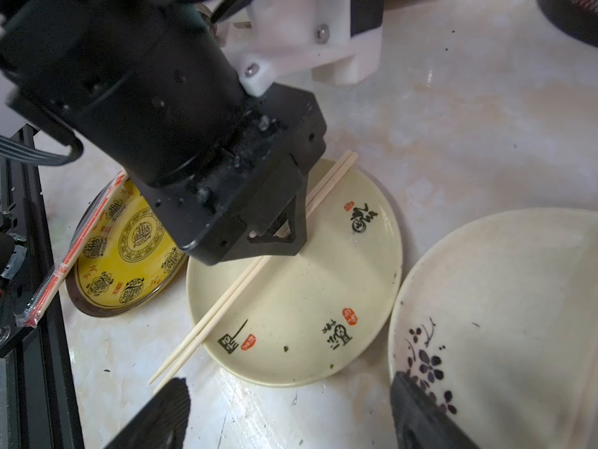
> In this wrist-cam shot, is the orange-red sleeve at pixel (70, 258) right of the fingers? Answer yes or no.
No.
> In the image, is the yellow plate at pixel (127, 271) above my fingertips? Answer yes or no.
Yes.
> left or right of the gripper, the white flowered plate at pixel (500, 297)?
Going by the photo, right.
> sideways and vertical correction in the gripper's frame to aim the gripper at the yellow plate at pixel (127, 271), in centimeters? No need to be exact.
Move 15 cm to the left and 5 cm down.
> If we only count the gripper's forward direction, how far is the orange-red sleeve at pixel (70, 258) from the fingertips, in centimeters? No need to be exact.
15 cm from the fingertips.
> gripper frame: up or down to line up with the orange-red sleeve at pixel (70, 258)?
Shift down.
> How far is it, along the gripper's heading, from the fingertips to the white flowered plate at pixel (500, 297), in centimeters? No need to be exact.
6 cm more.
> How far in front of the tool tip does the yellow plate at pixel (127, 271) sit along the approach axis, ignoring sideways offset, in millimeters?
The yellow plate at pixel (127, 271): 147 mm.
